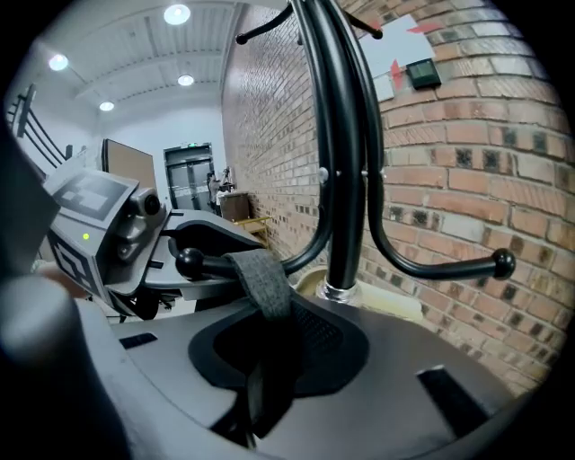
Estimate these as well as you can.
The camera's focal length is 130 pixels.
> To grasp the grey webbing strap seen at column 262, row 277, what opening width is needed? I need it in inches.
It's about 1.3 inches across.
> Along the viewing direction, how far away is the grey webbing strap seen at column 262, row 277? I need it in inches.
Somewhere near 3.8 inches.
